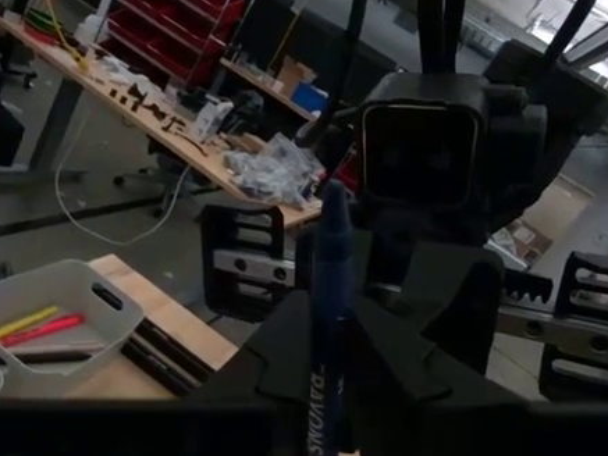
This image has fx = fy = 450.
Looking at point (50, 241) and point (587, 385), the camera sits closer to point (587, 385).
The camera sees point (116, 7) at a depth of 4.32 m.
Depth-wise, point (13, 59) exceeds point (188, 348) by 1.52 m.
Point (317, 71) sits 4.35 m from the camera.
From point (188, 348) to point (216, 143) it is 1.59 m.
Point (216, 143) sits 2.16 m from the camera.
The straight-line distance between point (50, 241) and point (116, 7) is 3.16 m.
